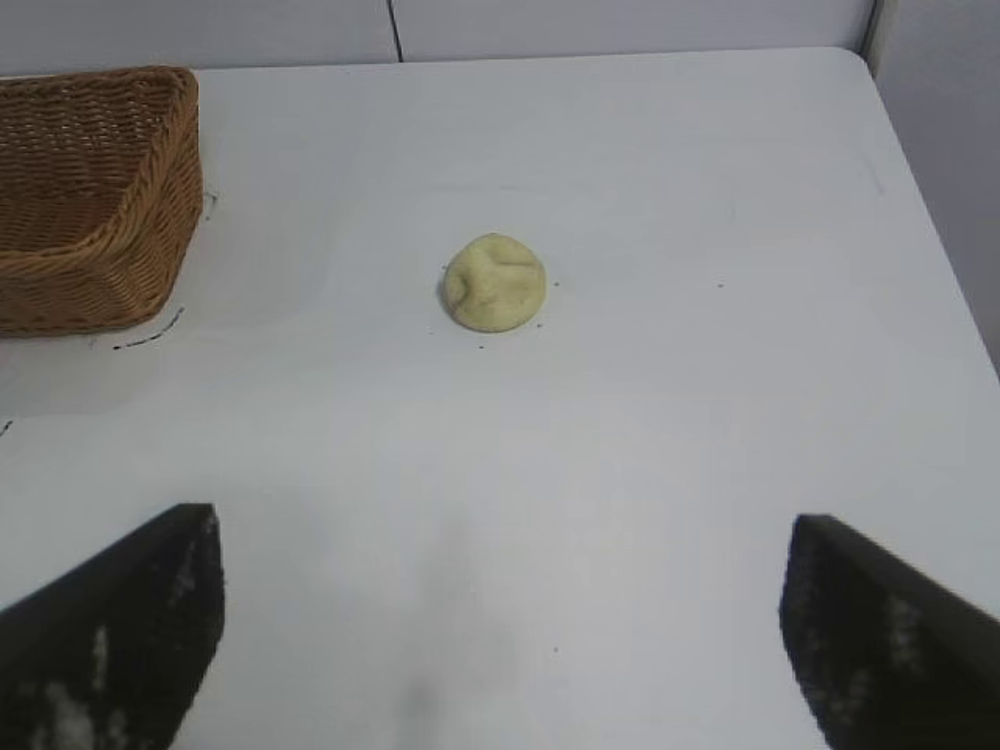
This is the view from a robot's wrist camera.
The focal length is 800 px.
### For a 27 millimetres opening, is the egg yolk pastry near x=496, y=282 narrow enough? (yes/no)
no

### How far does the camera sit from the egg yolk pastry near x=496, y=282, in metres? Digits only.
0.467

